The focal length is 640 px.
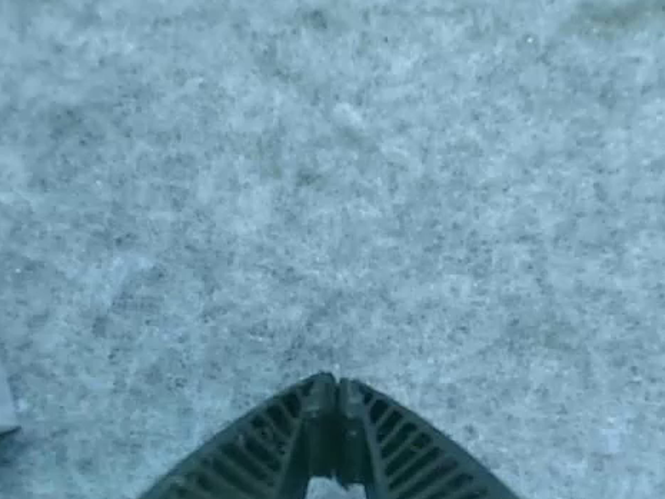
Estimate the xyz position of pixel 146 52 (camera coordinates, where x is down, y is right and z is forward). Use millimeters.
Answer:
(-46, -43, 157)

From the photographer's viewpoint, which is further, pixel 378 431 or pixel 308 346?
pixel 308 346

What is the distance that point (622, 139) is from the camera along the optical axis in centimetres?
13.8

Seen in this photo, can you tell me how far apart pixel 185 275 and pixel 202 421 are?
32 millimetres

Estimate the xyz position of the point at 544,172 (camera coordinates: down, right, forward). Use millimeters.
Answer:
(-17, 47, 139)

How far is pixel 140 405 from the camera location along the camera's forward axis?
5.62 inches

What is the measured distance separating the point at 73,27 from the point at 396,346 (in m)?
0.108

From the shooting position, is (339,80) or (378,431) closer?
(378,431)

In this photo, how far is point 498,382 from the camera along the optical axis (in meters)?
0.133

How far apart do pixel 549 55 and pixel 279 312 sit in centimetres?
8.4

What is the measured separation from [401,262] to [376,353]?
0.021 metres

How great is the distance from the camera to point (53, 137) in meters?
0.156

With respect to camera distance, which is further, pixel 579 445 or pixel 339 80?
pixel 339 80

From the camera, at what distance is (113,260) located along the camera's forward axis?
14.9cm

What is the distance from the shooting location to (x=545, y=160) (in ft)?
0.459

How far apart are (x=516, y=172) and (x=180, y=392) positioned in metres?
0.088

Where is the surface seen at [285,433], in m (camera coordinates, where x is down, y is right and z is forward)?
(0.032, -0.008, 0.111)

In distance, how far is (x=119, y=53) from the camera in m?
0.158

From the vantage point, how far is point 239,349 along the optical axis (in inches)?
5.59

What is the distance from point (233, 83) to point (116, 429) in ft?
0.267

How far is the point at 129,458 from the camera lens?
0.141 meters
